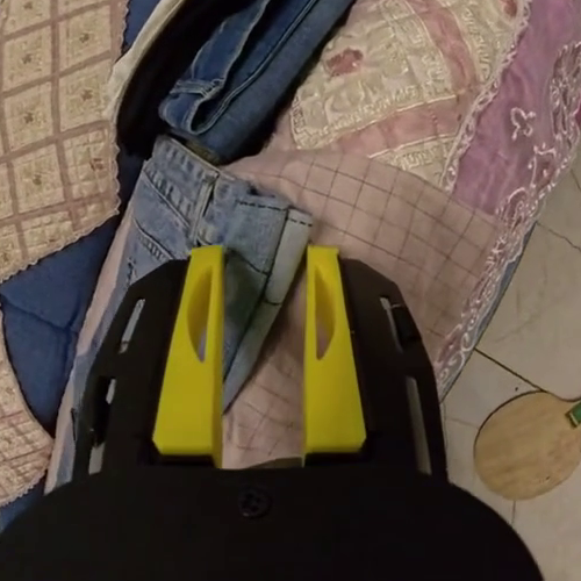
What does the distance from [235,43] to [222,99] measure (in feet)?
0.215

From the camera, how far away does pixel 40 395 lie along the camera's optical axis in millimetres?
1109

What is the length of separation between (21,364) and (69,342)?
0.231m

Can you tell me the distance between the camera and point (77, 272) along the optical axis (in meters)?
0.999

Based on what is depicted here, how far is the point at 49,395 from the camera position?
1139 millimetres

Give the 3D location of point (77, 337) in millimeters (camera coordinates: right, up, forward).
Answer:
(-881, -215, 1189)

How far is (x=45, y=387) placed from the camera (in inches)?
43.86

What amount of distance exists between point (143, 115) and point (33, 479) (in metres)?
1.879

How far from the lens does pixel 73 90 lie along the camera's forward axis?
72.9 centimetres

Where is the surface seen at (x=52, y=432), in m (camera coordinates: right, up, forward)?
(-1.087, -0.695, 1.215)

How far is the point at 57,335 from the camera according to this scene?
3.711ft

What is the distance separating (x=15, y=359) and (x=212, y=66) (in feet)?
4.494

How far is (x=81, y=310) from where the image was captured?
3.567ft

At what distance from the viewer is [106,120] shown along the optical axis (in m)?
0.798

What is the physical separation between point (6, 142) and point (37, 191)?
0.665 ft

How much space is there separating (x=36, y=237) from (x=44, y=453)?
106.3 centimetres

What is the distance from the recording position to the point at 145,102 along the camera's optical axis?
1.134 ft

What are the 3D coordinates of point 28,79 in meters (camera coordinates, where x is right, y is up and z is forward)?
(-0.807, 0.627, 0.667)
